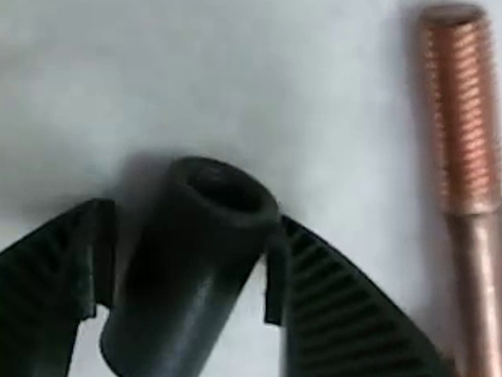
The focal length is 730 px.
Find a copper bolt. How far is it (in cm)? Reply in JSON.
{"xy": [476, 221], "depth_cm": 11.2}
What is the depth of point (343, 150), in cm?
11.9
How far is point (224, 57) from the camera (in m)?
0.114
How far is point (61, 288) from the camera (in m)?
0.107
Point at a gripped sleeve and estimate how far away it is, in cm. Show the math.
Location: (181, 320)
Opposite edges: (134, 251), (235, 302)
Size in the image = √((235 - 134)² + (302 - 251)²) = 113 px
Actual size ≈ 1.9 cm
Distance from the camera = focal length × actual size / size in the image = 730 × 1.9 / 113 = 12.3 cm
